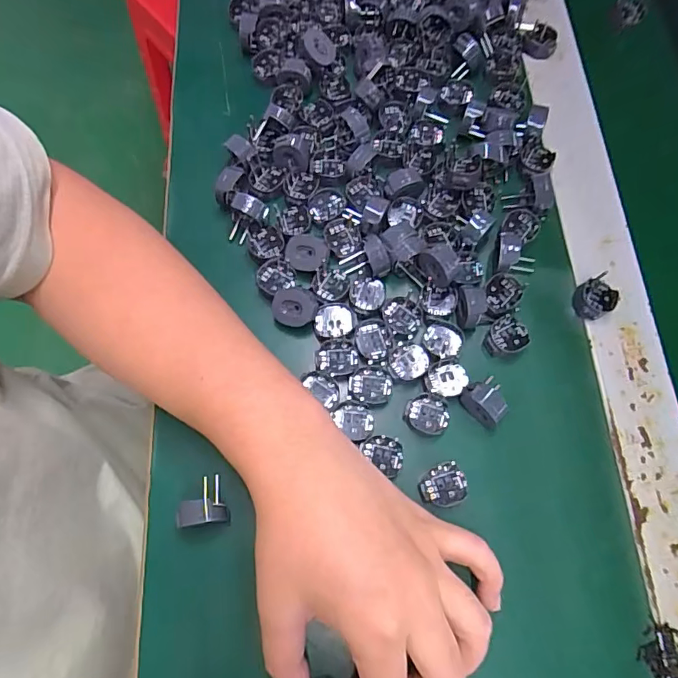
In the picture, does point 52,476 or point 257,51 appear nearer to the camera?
point 52,476

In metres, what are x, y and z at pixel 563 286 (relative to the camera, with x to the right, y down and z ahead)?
(0.159, -0.037, 0.356)

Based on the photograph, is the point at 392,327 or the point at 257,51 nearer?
the point at 392,327

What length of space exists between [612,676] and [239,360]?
0.276 meters

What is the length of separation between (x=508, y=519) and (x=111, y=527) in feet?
0.854

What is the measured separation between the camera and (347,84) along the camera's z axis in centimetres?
40.7

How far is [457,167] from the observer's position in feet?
1.212

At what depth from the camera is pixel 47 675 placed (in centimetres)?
27.1

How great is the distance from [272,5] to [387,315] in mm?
288

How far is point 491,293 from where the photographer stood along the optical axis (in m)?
0.346

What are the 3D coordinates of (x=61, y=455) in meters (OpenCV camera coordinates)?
(-0.168, 0.070, 0.304)

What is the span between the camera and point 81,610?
0.949ft

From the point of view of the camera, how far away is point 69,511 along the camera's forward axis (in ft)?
0.994

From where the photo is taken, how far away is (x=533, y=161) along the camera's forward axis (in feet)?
1.253

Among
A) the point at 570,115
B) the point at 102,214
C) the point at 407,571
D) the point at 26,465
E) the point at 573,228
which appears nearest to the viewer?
the point at 407,571

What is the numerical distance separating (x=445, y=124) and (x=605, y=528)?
30.9cm

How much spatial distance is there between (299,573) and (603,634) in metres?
0.189

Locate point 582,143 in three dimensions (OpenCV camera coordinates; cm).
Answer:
(19.3, -15.5, 39.8)

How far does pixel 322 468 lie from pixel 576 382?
0.187 meters

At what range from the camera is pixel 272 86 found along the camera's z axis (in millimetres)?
410

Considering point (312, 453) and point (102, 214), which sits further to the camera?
point (102, 214)

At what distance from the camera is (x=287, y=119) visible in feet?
1.263

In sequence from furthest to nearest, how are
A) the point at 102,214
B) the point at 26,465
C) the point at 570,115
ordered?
the point at 570,115
the point at 102,214
the point at 26,465
